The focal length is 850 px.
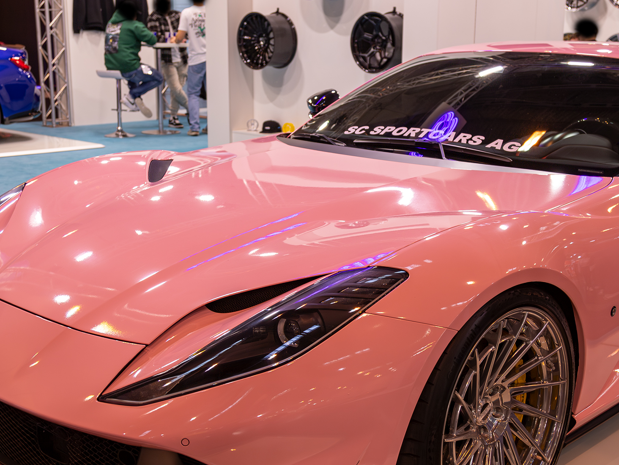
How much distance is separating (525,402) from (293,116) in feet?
23.8

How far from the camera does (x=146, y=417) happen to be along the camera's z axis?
1521mm

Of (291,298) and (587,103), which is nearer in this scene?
(291,298)

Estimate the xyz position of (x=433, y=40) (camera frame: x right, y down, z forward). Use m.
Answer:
(1.03, -1.59, 7.09)

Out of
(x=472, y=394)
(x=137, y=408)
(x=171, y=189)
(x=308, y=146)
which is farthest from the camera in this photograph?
(x=308, y=146)

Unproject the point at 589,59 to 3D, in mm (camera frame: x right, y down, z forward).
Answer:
(931, -576, 2795)

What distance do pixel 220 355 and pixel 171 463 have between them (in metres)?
0.22

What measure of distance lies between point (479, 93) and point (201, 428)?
1653mm

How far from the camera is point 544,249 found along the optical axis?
1.89 meters

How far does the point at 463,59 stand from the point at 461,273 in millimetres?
1499

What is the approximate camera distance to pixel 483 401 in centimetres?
186

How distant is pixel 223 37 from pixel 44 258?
24.1ft

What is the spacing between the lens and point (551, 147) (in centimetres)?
245

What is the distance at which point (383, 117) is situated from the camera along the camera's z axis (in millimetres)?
2891

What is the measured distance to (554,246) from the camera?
192cm

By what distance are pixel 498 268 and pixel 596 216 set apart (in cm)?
46

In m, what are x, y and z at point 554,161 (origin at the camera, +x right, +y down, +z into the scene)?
(0.70, -0.20, 2.39)

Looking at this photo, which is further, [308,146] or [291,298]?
[308,146]

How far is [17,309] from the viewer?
6.08 ft

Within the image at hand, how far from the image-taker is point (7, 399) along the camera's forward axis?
166 cm

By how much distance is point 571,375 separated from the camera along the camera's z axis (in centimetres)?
205

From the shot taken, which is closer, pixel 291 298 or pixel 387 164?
pixel 291 298

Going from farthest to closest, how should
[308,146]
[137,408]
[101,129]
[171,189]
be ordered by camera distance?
[101,129]
[308,146]
[171,189]
[137,408]
